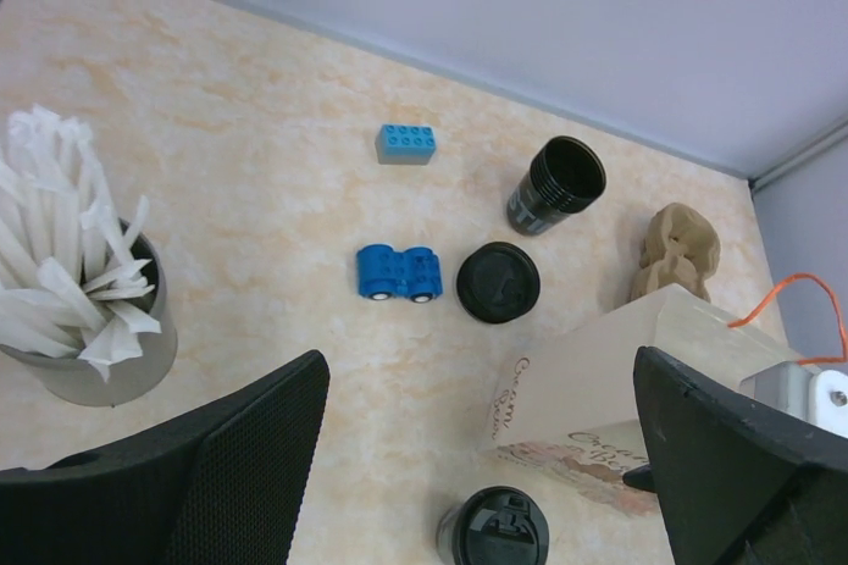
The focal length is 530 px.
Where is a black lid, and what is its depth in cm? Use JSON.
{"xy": [499, 278], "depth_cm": 61.9}
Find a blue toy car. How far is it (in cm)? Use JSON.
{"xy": [394, 273], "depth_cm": 56.8}
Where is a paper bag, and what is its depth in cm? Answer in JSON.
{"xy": [564, 428], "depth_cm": 43.5}
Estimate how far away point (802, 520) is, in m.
0.071
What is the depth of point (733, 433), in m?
0.089
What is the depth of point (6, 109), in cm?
49.5
